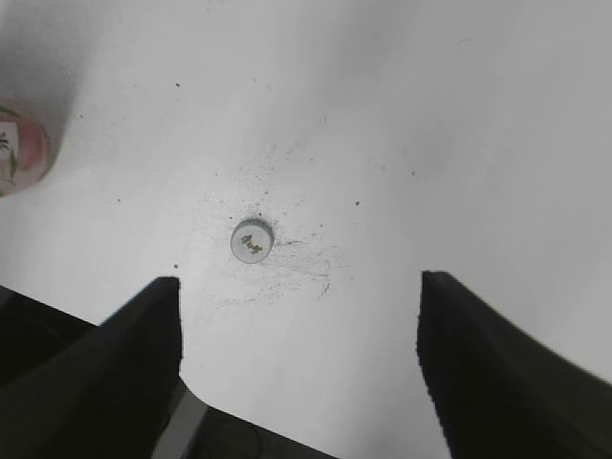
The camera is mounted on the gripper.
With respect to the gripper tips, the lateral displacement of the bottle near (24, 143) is 16.3 centimetres left.
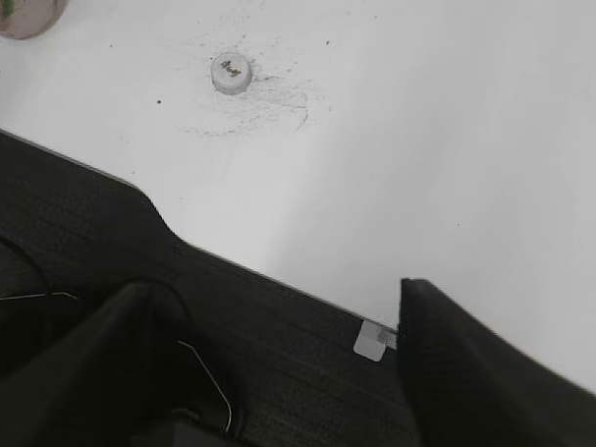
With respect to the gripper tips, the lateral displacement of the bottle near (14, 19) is 18.8 centimetres left.
